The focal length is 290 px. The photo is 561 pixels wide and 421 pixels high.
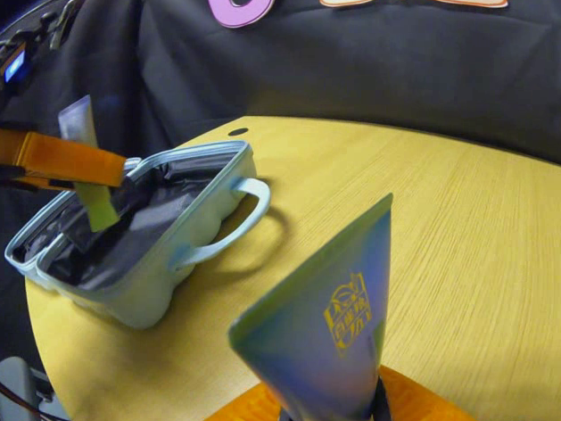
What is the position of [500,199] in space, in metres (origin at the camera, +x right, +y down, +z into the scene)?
(0.289, -0.029, 0.300)

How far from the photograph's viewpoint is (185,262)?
26.3 cm

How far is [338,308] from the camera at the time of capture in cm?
7.0

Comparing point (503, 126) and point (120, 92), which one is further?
point (120, 92)

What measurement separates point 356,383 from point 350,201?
0.980ft

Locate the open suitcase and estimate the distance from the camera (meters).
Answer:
[136,227], 0.399 meters

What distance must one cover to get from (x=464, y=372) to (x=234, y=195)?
0.330m

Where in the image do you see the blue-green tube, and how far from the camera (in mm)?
(323, 329), 67 mm

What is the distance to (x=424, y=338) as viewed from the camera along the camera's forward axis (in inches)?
7.16

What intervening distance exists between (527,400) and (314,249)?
0.266 metres

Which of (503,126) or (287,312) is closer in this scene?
(287,312)

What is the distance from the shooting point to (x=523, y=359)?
5.19 inches

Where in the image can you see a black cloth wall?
[440,79]

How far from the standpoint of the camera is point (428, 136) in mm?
496

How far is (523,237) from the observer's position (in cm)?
23.6

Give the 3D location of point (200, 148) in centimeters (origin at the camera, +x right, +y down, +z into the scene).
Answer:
(-13.3, -11.6, 44.6)

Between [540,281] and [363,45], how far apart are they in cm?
54.8

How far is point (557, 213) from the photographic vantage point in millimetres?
248

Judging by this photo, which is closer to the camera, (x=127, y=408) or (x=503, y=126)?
(x=127, y=408)

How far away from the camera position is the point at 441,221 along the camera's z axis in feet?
0.955

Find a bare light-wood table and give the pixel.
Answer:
[530, 276]
